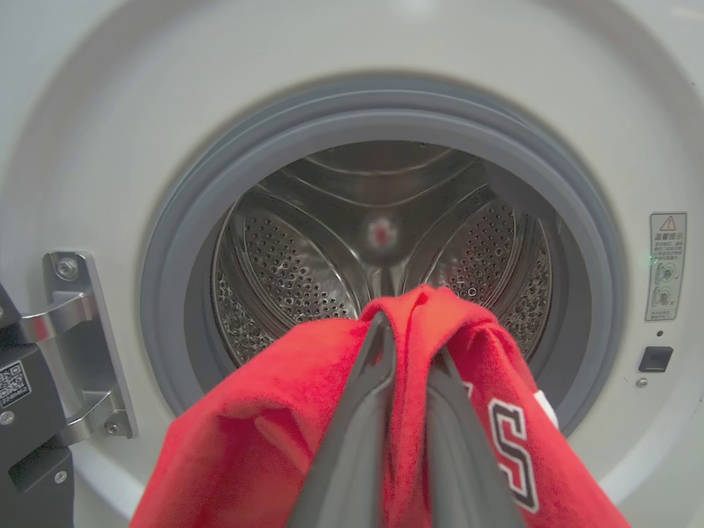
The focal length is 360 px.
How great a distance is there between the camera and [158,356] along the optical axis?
0.22 m

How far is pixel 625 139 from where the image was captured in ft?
0.60

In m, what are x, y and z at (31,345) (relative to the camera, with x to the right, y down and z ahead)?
(-0.157, 0.040, 0.189)

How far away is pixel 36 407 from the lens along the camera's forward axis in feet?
0.62

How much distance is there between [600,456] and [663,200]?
187 millimetres

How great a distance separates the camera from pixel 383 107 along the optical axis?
7.13 inches

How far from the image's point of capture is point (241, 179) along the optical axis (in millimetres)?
191

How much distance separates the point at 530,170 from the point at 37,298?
0.28m

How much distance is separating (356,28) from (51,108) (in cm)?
14.8

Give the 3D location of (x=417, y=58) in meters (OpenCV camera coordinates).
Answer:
(0.032, -0.099, 0.173)

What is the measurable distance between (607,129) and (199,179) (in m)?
0.22

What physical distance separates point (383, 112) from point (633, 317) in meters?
0.20

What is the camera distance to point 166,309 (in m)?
0.21

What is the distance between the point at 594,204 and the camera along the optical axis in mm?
194

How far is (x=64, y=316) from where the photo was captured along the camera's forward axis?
201 mm

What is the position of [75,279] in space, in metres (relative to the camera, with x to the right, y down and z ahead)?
(-0.147, 0.008, 0.208)

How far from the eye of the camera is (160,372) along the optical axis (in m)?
0.23

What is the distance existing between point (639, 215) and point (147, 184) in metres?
0.27
